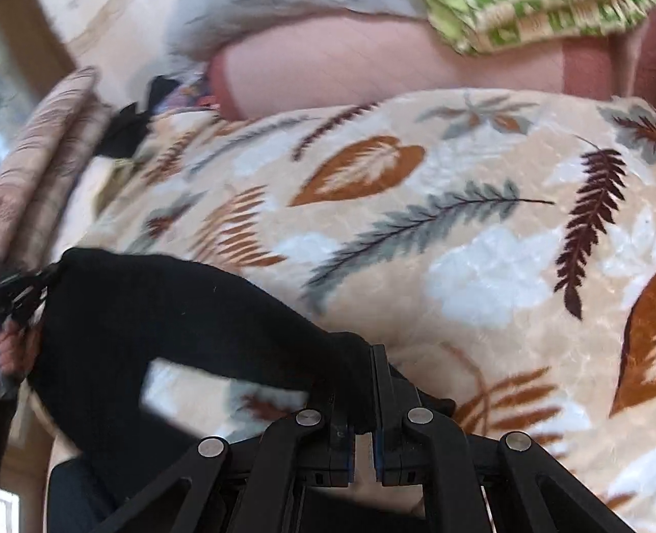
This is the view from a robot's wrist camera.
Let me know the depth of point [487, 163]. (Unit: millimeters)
287
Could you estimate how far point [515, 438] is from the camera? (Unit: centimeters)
6.0
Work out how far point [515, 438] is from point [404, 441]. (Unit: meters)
0.029
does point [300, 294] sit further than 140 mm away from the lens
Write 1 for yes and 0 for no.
1
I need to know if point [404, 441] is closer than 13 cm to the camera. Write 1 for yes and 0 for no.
1
